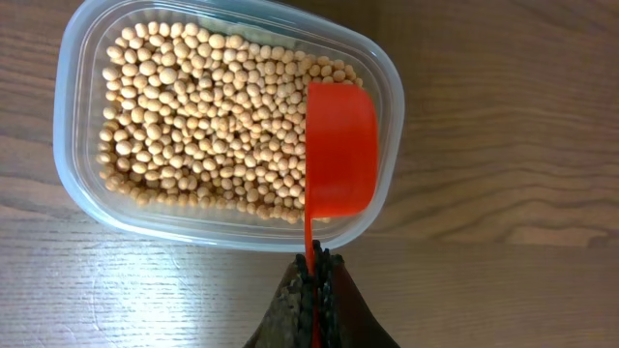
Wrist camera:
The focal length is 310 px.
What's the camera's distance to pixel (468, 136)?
259 millimetres
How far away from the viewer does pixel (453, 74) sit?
246 millimetres
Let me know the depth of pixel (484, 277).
292 millimetres
